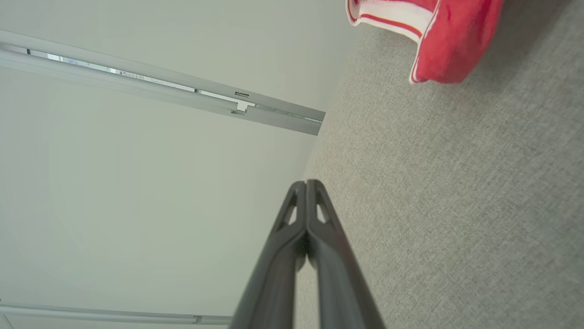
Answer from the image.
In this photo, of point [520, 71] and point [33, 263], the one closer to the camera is point [520, 71].
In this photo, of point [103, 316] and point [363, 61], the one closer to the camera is point [363, 61].
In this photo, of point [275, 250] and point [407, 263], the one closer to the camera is point [275, 250].
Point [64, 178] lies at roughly 772 millimeters from the camera.
